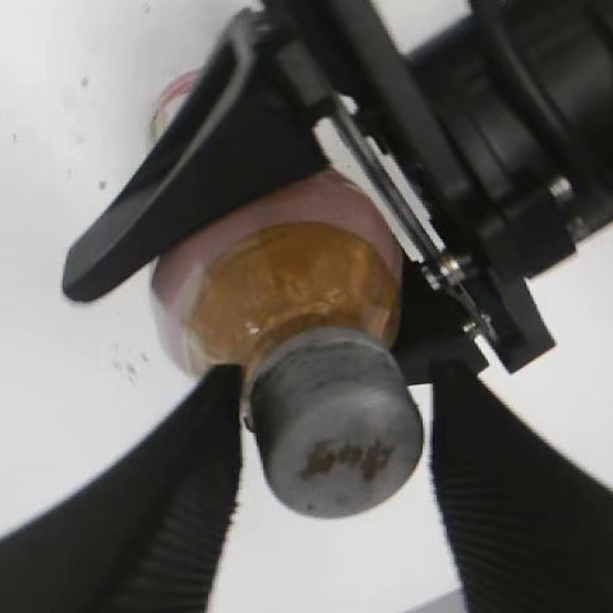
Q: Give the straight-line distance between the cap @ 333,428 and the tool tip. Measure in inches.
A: 0.7 inches
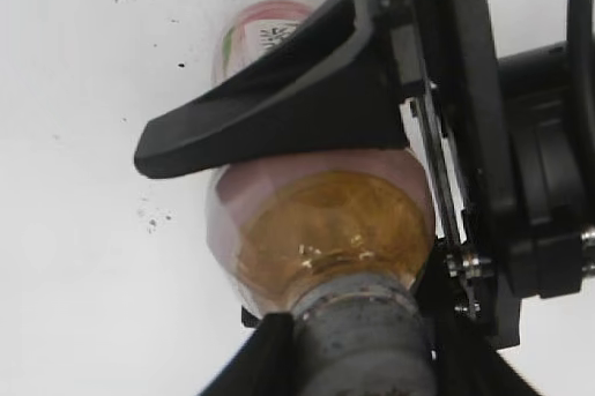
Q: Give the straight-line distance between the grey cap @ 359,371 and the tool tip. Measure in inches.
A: 0.5 inches
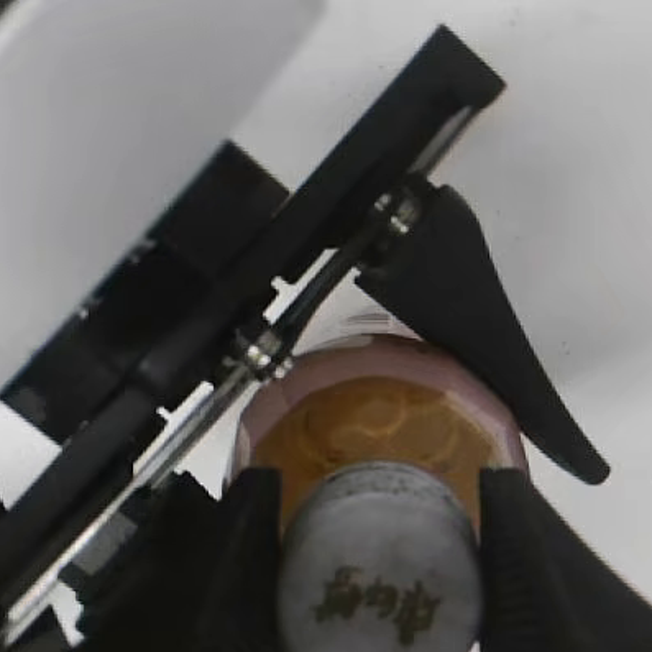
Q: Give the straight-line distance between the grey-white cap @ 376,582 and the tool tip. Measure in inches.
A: 0.6 inches
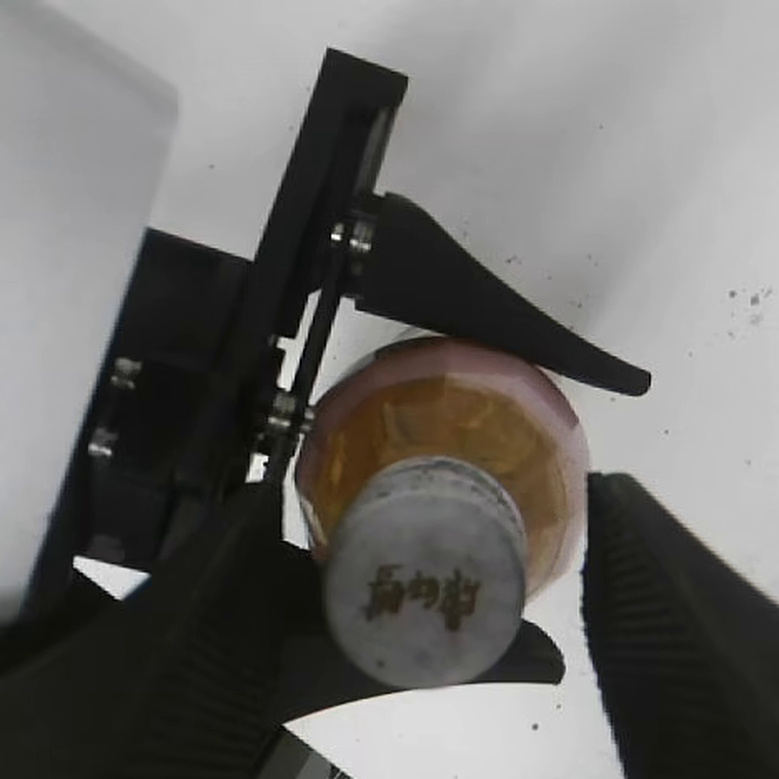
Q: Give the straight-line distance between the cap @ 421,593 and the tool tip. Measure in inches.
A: 0.3 inches
